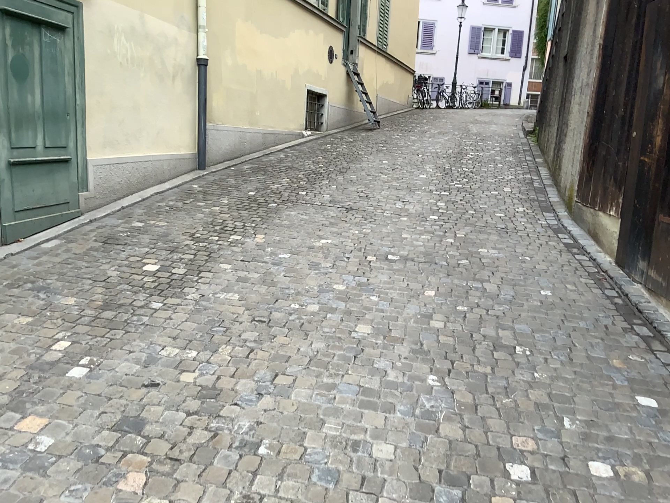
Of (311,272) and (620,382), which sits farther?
(311,272)

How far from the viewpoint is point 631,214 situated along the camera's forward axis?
14.4 ft

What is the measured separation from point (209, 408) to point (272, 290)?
1.42 meters

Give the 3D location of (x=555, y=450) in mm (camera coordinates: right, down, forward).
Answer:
(960, 846, 2373)

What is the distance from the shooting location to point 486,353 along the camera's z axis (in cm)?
318

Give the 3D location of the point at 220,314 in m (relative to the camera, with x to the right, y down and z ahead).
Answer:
(-0.68, 0.39, 3.44)

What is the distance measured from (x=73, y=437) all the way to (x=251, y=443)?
0.72 meters

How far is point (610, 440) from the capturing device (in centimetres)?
248

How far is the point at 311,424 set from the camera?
8.06 ft

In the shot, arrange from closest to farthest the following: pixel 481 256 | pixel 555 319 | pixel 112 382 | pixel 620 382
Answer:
pixel 112 382 → pixel 620 382 → pixel 555 319 → pixel 481 256

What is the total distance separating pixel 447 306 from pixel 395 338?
659mm

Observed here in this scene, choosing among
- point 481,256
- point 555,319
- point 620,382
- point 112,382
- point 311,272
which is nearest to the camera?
point 112,382

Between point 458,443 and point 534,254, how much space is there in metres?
3.00

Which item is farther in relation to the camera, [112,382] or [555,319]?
[555,319]

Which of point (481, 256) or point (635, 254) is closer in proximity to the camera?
point (635, 254)

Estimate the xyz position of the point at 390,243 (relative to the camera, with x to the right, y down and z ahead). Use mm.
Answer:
(542, -73, 4992)

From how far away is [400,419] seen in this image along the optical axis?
8.32 ft

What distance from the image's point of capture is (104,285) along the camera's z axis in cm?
374

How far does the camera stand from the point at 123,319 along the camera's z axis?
3.28 meters

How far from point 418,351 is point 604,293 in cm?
193

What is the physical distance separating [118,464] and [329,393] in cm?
100

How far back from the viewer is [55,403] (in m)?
2.47

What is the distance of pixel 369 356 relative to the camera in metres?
3.06
